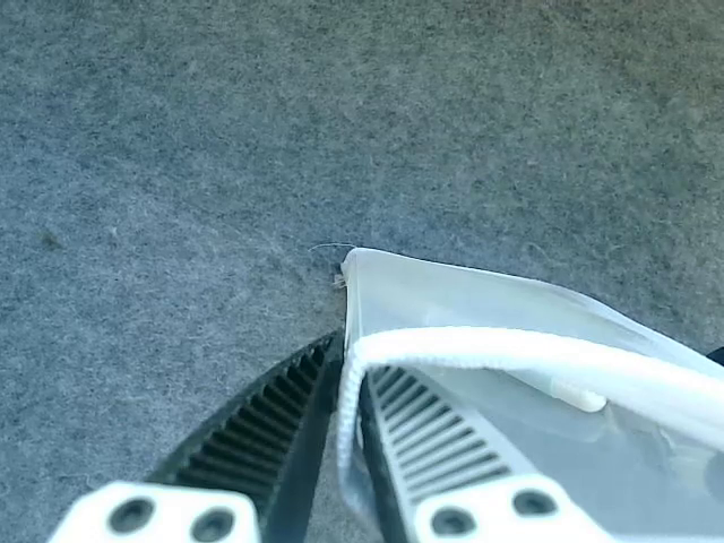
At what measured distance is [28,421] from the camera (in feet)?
0.85

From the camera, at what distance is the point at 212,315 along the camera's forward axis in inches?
11.20

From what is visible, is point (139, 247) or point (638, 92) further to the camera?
point (638, 92)

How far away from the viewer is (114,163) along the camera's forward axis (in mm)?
295

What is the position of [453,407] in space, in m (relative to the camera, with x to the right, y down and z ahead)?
(0.019, 0.029, 0.104)

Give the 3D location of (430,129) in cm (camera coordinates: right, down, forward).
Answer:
(4.6, -8.7, 32.8)

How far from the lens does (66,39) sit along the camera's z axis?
1.009ft

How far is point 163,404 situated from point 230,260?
0.276 ft

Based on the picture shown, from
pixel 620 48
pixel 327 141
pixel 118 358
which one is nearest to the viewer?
pixel 118 358

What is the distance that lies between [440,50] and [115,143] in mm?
213

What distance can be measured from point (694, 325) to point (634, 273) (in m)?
0.05

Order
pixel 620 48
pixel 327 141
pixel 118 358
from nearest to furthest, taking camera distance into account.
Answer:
pixel 118 358
pixel 327 141
pixel 620 48

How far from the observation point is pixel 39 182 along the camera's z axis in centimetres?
28.7

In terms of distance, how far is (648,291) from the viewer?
1.057ft

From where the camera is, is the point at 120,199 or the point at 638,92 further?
the point at 638,92

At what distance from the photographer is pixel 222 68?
12.50 inches

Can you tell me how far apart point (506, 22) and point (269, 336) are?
0.27 m

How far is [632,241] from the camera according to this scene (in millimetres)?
329

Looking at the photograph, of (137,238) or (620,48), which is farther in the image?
(620,48)

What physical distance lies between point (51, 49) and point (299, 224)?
18.1cm

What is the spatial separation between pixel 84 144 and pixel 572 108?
1.010 feet

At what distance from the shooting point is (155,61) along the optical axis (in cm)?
31.3

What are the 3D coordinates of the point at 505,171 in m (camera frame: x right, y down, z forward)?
(0.093, -0.060, 0.328)
